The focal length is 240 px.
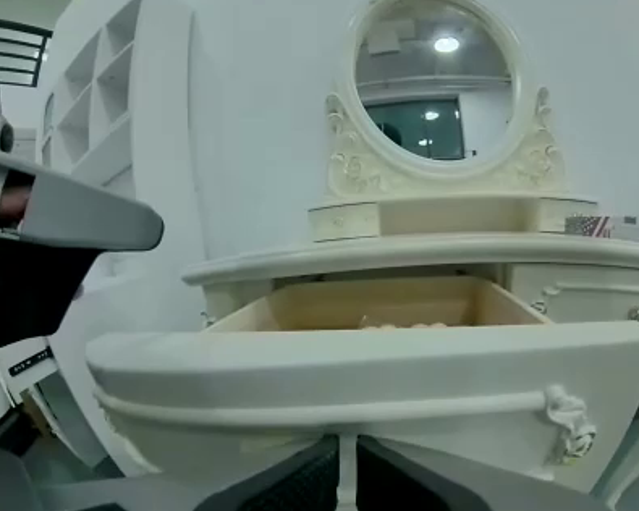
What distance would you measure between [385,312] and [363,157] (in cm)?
47.7

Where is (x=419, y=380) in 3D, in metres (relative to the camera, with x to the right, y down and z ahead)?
(0.040, 0.049, 0.083)

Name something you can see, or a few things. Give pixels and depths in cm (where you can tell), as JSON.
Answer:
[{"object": "oval mirror", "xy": [437, 80]}, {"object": "panel", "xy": [392, 363], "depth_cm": 8.6}]

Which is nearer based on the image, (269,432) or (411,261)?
(269,432)

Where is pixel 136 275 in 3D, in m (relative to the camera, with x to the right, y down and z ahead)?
(-0.530, 0.034, 0.638)

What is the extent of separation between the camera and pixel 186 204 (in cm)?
86.1

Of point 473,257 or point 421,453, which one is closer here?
point 421,453

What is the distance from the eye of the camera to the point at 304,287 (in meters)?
0.376

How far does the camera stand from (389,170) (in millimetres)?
658

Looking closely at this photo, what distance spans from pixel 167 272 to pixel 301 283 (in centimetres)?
59.0

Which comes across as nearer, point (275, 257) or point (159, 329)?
point (275, 257)

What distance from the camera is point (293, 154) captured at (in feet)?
2.570

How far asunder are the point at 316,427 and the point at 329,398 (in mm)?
15

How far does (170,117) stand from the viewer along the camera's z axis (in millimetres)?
804

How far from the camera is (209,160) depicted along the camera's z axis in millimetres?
878

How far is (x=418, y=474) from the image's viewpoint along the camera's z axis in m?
0.052

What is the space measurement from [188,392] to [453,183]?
70.2 centimetres

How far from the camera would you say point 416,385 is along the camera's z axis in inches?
3.28
